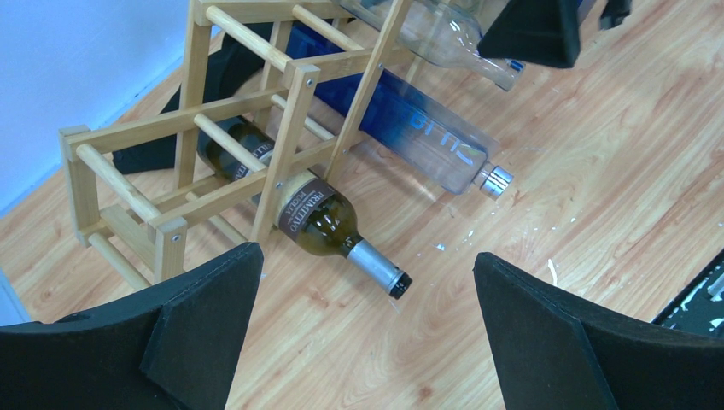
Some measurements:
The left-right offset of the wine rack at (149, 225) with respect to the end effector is 15.1cm left.
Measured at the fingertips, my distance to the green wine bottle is 23.4cm.
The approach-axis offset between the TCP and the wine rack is 6.8cm.
